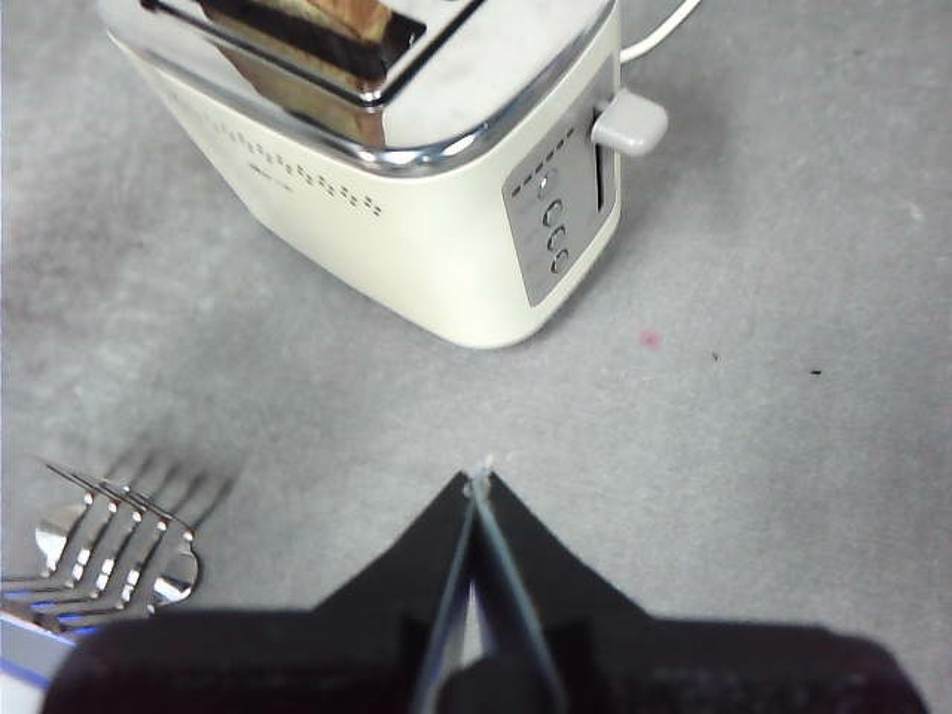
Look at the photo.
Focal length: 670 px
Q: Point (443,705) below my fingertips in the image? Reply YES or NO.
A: YES.
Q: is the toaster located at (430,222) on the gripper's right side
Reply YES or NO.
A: NO.
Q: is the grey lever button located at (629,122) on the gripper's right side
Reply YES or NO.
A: YES.
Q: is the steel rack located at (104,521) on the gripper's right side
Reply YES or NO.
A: NO.
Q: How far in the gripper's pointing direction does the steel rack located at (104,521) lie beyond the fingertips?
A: Still 23.4 cm.
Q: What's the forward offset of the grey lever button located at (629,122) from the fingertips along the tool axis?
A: Estimated 20.4 cm.
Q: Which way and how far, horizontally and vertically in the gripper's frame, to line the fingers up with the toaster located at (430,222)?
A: It's 2.4 cm left and 2.2 cm up.
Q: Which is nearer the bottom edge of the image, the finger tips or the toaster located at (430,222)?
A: The finger tips are closer to the bottom edge than the toaster located at (430,222).
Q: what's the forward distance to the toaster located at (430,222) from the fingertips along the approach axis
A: 16.9 cm.
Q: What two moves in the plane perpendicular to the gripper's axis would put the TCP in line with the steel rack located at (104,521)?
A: Go 23.4 cm left and 17.2 cm down.
